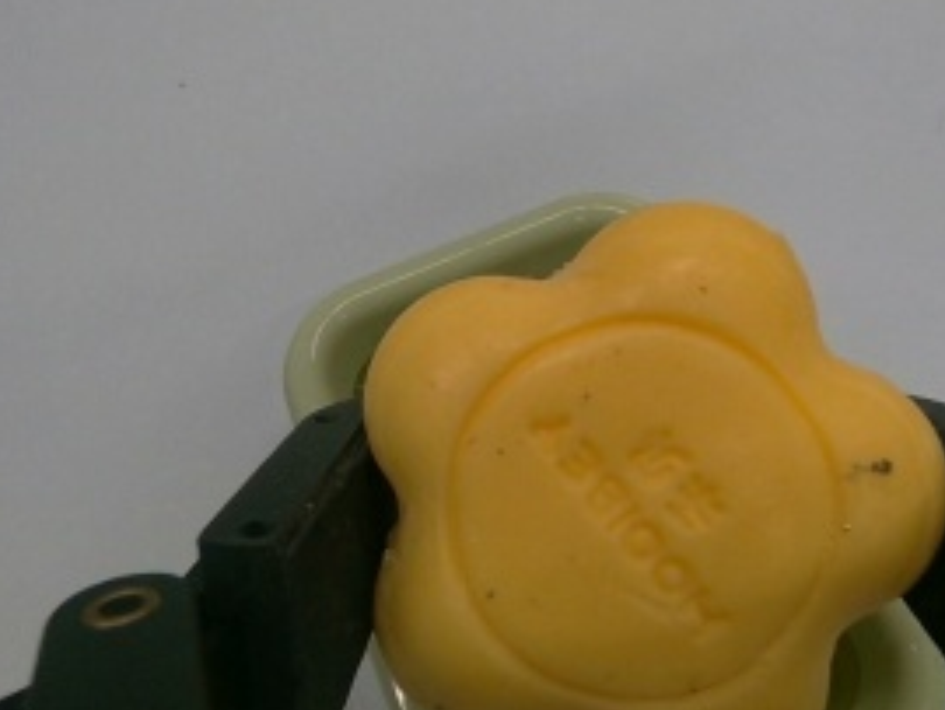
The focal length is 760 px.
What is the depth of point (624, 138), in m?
0.207
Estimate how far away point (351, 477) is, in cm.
8.0
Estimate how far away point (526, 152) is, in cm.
20.6
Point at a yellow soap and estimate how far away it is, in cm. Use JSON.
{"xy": [666, 480], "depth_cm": 7.0}
